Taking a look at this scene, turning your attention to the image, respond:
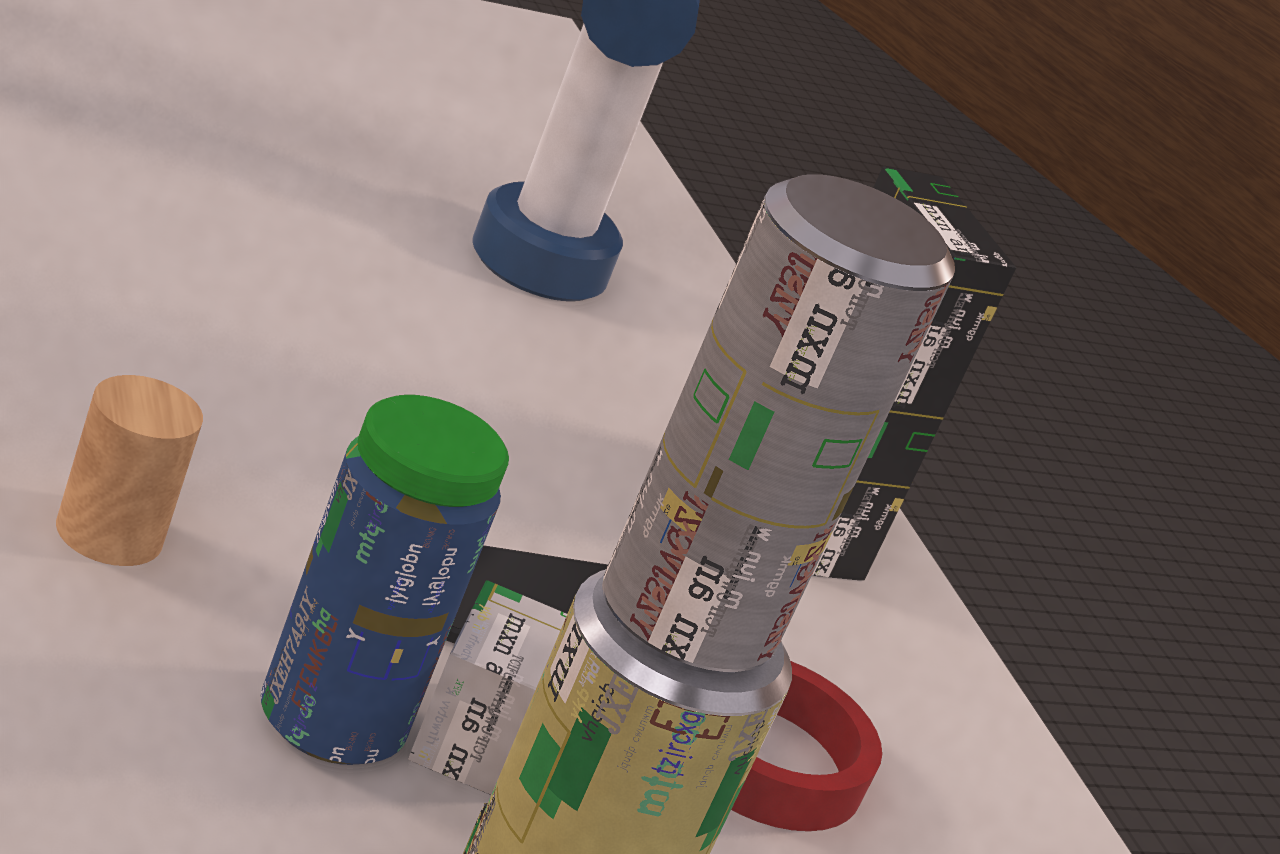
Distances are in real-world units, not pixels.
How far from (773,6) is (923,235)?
3638 mm

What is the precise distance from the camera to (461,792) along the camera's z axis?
41.92 inches

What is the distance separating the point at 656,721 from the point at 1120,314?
9.946 feet

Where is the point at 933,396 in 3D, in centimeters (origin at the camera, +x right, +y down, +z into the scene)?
(14.6, -1.5, 127.0)

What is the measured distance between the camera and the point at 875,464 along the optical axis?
128.4cm

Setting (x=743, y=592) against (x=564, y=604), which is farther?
(x=564, y=604)

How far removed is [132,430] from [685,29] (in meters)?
0.452

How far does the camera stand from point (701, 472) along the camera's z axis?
2.223 ft

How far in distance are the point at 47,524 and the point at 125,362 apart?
15.4 cm

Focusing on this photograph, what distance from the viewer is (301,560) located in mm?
1166

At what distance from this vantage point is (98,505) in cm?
109.8

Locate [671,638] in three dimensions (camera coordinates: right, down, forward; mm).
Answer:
(9, 58, 697)

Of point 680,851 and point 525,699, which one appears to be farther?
point 525,699

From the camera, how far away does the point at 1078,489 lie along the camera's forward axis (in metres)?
3.123

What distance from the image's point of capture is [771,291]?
653mm

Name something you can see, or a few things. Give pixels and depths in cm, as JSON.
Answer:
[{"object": "box", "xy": [487, 687], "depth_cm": 104.6}, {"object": "can", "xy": [775, 421], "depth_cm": 66.3}]

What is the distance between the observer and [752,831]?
1113 millimetres

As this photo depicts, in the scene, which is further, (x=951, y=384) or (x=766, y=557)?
(x=951, y=384)
